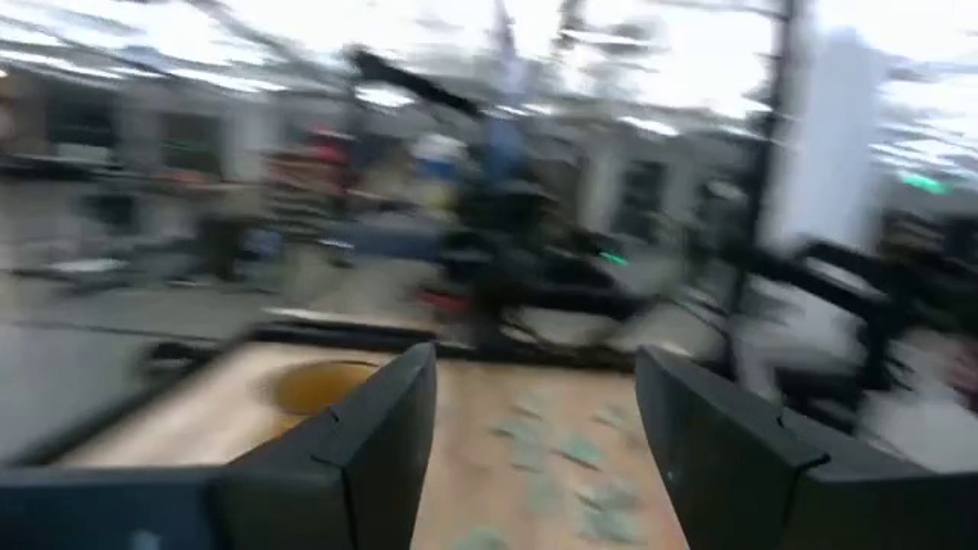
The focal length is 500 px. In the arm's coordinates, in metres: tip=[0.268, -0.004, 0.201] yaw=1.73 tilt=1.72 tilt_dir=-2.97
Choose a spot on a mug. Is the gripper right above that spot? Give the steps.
Mug: pixel (320, 387)
Where the gripper would land: below the picture
Error right in the picture ≈ -0.145 m
Error up in the picture ≈ 0.290 m
Picture right, in the arm's axes = (cos(yaw), sin(yaw)) = (cos(1.73), sin(1.73)) = (-0.159, 0.987)
Picture up, in the arm's axes = (-sin(yaw), cos(yaw)) = (-0.987, -0.159)
Move = error right × picture right + error up × picture up = -0.145 × (-0.159, 0.987) + 0.290 × (-0.987, -0.159) = (-0.263, -0.189) m
Goal = tip + move = (0.268, -0.004) + (-0.263, -0.189) = (0.005, -0.193) m
Distance to move = √((-0.263)² + (-0.189)²) = 0.324 m
Lined up (within 0.02 m)? 0.324 ≥ 0.02, so no
